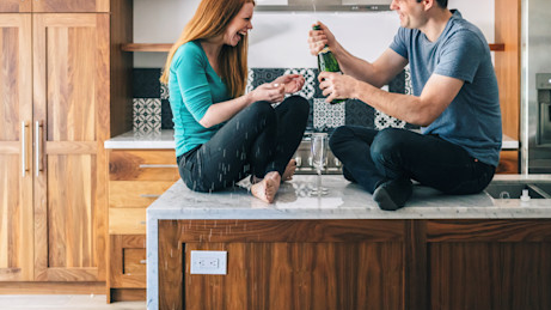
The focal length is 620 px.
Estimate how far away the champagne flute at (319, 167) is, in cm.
213.1
